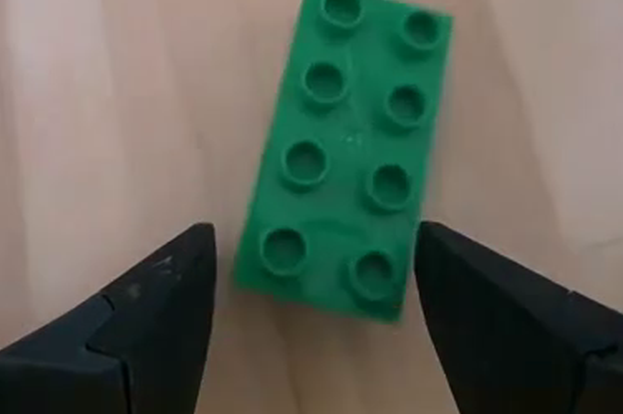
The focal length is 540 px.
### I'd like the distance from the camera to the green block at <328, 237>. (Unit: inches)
3.7

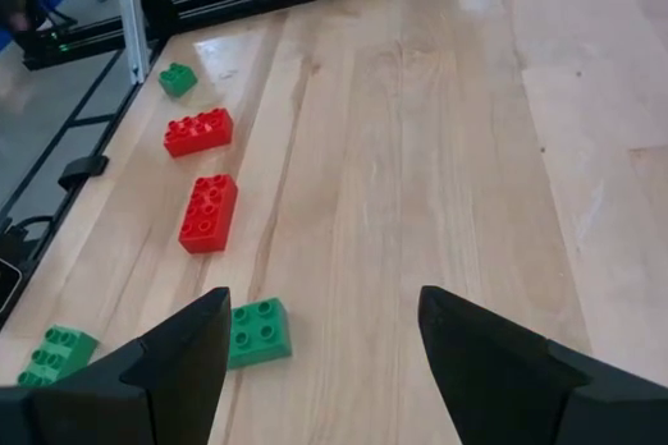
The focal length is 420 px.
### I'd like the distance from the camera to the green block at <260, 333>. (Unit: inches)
9.5

